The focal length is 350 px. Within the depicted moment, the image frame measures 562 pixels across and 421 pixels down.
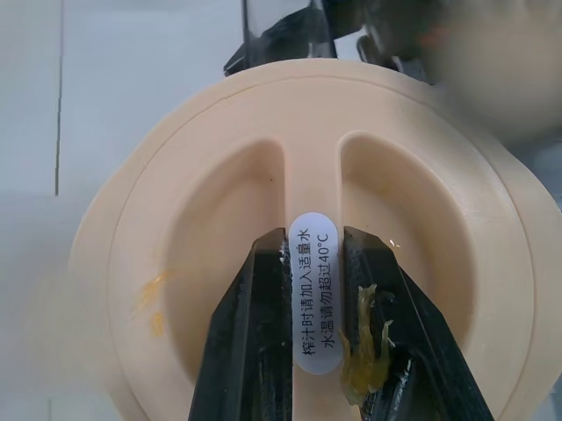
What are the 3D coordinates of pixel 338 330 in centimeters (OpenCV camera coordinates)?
(1.4, 3.0, 8.6)

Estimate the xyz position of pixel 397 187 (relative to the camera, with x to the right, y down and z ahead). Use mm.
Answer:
(37, -8, 111)

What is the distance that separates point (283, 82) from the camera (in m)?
0.11

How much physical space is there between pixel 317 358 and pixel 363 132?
0.215 ft

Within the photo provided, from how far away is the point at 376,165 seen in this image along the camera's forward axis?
110mm

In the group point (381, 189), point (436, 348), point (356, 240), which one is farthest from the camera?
point (381, 189)

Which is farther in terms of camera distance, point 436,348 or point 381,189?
point 381,189

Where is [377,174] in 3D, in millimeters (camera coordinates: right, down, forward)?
(31, -12, 112)

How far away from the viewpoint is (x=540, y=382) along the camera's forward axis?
0.293ft

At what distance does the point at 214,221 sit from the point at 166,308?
31mm

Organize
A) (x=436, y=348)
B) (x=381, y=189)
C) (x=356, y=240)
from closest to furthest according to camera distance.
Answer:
(x=436, y=348)
(x=356, y=240)
(x=381, y=189)

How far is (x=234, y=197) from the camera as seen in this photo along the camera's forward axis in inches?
4.54

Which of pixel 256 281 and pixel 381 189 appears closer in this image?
pixel 256 281

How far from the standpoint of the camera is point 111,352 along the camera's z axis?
0.09m

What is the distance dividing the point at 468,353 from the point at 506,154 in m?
0.06

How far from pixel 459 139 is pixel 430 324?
0.203 feet

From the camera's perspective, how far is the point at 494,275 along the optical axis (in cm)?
9.4

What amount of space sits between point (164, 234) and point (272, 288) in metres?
0.04

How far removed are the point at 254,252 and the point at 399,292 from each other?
33 mm

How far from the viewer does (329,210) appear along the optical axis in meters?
0.10

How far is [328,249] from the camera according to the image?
0.09 m

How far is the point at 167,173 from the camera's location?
0.10 m

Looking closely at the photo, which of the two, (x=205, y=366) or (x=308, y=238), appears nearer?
(x=205, y=366)
